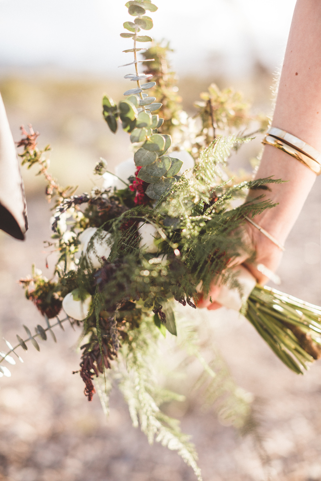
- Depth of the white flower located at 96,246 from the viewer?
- The distance from the camera to the white flower located at 96,246 is 438 mm.
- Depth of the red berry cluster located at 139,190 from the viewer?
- The distance from the camera to the red berry cluster located at 139,190 is 448 mm.
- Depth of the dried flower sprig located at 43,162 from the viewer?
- The distance from the camera to the dried flower sprig located at 43,162 is 492 mm.
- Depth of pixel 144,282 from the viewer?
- The distance from the camera to pixel 144,282 is 367 mm.
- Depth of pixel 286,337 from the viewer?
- The distance from the camera to pixel 286,337 is 593 mm.
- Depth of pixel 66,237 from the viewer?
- The distance from the camera to pixel 66,237 is 503 mm.
